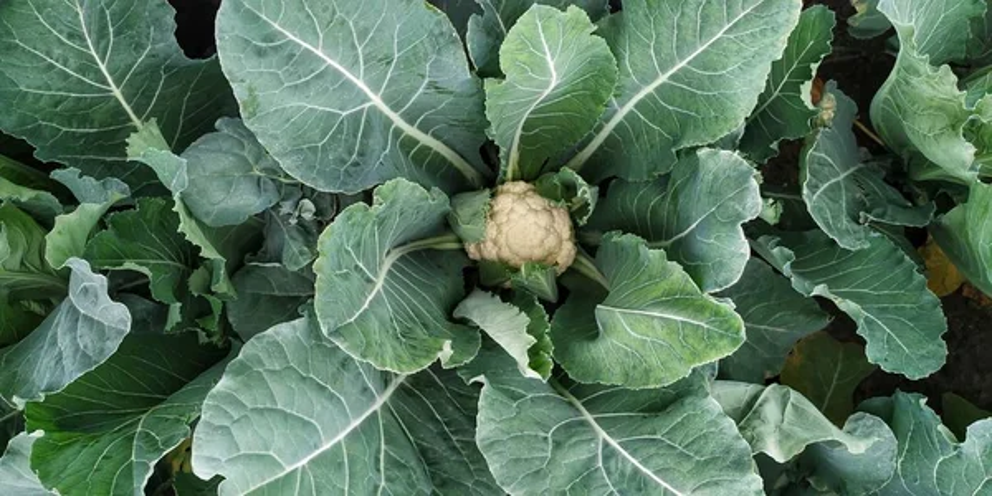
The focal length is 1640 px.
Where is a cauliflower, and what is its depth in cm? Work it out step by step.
Location: (526, 230)
Opposite edges: (486, 220), (574, 242)
Size in pixels = √((574 − 486)² + (242 − 220)²) = 91 px
True size ≈ 10.3 cm
Depth = focal length × true size ÷ size in pixels = 1640 × 10.3 ÷ 91 = 185.6 cm
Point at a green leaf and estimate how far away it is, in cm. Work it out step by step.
Location: (640, 321)
Opposite edges: (553, 321), (743, 323)
Size in pixels = √((743 − 553)² + (323 − 321)²) = 190 px
True size ≈ 20.4 cm
Depth = focal length × true size ÷ size in pixels = 1640 × 20.4 ÷ 190 = 176.1 cm
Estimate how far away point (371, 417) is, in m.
1.805
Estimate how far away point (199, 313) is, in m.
1.931
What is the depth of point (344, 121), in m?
1.798
